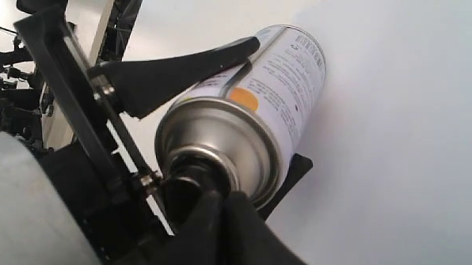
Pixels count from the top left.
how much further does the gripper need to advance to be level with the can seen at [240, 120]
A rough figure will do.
3 centimetres or so.
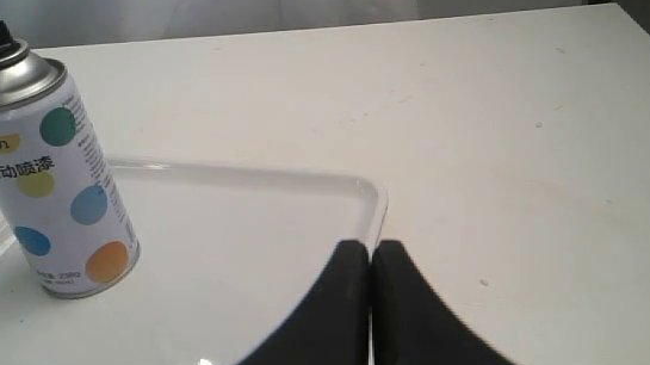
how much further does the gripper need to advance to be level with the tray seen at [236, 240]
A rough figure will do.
25 centimetres or so.
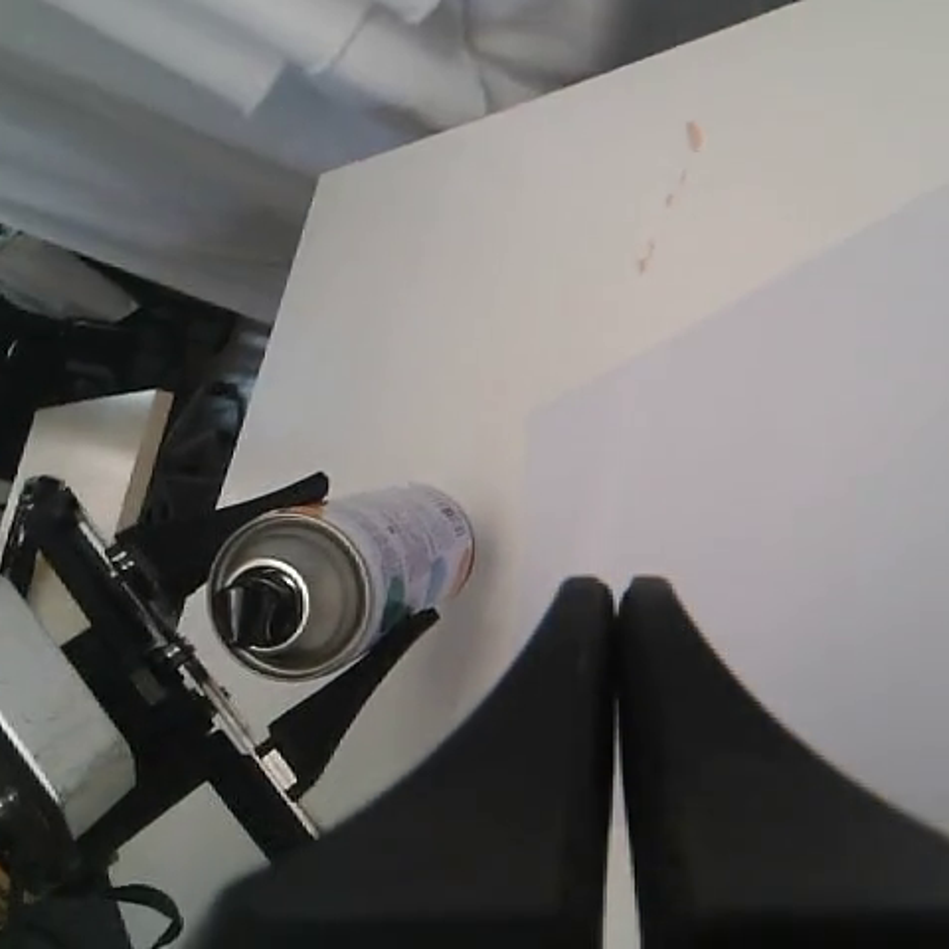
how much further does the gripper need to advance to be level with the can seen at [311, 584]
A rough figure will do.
17 centimetres or so.
